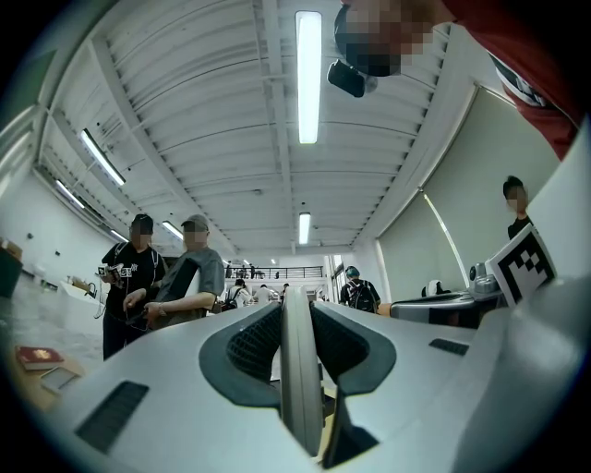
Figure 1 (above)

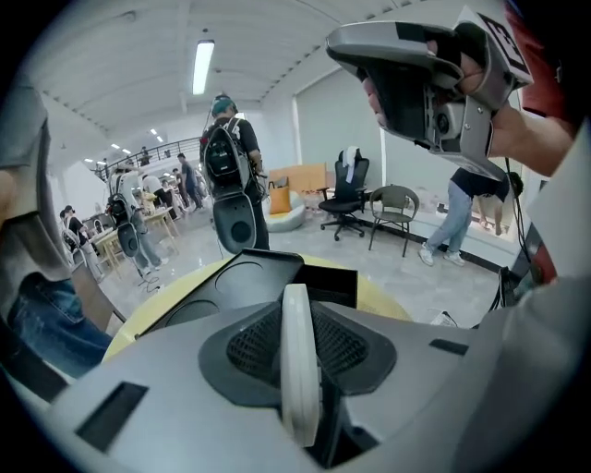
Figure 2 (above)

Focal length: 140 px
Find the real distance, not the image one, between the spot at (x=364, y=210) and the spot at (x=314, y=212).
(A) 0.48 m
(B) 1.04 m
B

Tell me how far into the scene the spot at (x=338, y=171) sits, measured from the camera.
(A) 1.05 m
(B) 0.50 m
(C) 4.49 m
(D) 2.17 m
D

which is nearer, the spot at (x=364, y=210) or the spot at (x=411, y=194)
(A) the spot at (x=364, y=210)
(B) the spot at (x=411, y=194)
B

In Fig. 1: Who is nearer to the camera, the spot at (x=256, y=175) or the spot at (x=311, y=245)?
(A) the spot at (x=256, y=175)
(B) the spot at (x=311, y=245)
A

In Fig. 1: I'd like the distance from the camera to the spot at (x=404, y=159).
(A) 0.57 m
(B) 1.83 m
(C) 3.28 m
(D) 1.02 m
B

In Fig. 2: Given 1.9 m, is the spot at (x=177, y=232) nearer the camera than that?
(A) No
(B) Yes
A

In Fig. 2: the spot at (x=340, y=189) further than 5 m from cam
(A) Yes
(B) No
B

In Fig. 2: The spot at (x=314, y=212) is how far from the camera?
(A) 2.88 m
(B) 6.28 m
A

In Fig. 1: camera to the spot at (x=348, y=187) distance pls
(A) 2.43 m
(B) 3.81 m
A

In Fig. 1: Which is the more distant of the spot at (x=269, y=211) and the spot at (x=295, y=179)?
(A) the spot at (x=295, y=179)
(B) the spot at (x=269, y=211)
B

